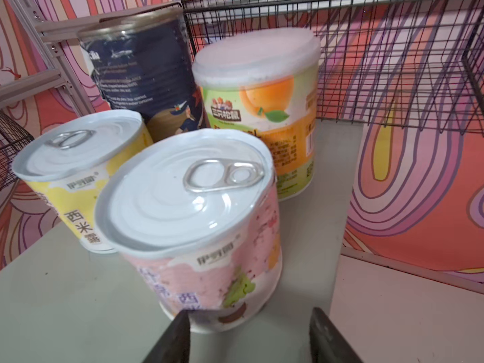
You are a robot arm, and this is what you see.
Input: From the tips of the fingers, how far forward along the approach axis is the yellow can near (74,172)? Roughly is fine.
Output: 0.05 m
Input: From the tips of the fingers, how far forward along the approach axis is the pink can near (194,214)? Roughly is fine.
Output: 0.01 m
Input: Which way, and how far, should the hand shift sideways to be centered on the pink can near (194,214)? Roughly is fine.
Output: left: 0.02 m
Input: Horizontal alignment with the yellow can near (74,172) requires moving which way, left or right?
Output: left
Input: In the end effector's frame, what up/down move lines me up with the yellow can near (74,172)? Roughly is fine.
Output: up: 0.04 m
